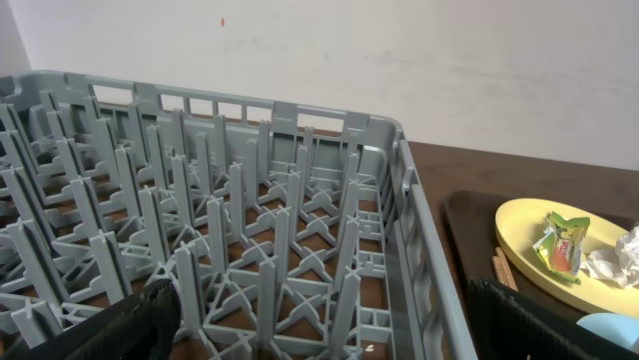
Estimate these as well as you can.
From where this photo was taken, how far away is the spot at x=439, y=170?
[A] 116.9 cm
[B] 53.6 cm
B

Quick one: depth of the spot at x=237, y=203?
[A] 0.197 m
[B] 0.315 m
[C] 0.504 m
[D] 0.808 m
B

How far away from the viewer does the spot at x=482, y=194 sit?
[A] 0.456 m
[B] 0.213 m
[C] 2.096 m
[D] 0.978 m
A

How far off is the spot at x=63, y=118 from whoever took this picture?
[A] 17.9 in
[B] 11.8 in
A

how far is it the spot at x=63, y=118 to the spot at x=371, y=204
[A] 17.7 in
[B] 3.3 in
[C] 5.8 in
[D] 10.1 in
A

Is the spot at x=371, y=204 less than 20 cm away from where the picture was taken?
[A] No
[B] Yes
A

